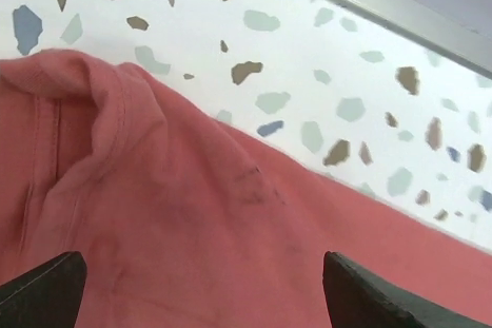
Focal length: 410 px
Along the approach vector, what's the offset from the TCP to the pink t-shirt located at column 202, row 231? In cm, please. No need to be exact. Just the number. 5
